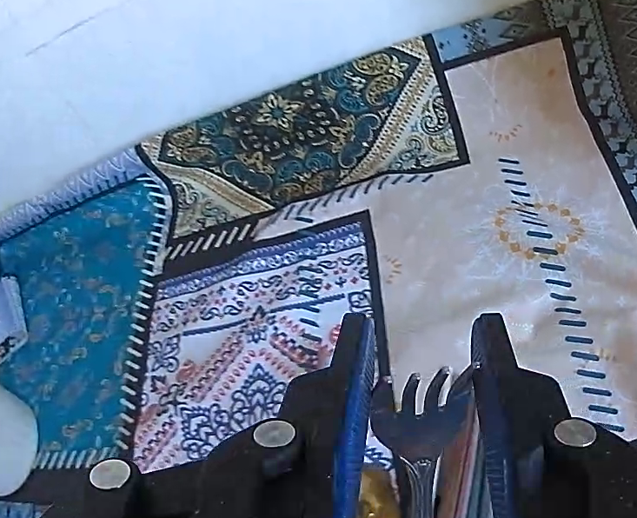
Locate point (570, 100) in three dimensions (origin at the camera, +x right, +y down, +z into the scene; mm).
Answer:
(174, -110, 332)

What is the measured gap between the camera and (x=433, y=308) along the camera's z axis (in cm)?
30.1

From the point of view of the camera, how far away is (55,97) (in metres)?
0.39

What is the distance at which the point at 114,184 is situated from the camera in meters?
0.44

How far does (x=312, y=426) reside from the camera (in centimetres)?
8.5

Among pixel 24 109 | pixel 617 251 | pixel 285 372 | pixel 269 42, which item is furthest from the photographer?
pixel 24 109

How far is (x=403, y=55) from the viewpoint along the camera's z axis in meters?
0.35

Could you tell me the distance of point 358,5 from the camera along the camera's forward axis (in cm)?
33.7

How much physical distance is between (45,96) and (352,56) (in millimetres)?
257

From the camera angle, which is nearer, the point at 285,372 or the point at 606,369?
the point at 606,369

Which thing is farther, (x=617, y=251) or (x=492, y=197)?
(x=492, y=197)

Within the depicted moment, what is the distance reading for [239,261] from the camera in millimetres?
380

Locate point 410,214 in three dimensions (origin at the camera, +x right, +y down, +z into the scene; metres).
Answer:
(0.060, -0.029, 0.344)

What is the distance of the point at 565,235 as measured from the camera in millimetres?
286

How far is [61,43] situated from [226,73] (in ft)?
0.45

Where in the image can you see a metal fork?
[418, 426]

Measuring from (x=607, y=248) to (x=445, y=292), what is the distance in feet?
0.32

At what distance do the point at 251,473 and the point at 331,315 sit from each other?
256 millimetres
